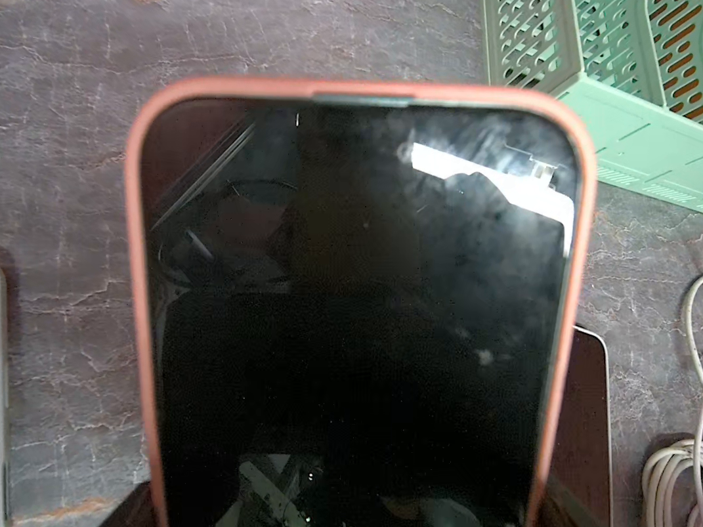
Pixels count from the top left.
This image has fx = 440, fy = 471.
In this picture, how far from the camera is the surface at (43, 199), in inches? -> 8.8 in from the camera.
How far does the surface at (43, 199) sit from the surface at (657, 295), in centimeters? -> Best guess: 47.4 cm.
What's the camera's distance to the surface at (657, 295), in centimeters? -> I'd estimate 40.5 cm.
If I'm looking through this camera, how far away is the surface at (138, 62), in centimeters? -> Its depth is about 26.0 cm.
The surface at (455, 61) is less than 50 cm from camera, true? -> Yes.
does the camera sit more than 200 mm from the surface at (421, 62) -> Yes.
